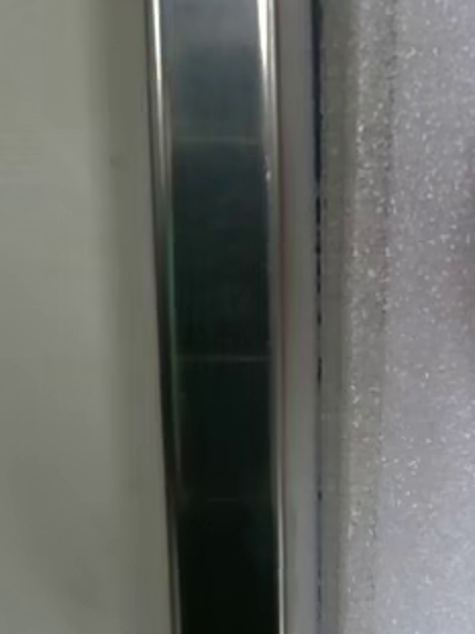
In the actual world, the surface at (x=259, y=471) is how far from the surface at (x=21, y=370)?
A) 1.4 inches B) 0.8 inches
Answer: A
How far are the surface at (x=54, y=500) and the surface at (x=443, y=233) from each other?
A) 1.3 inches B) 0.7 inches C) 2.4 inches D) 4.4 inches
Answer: C
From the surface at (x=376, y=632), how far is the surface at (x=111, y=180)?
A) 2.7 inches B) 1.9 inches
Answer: A
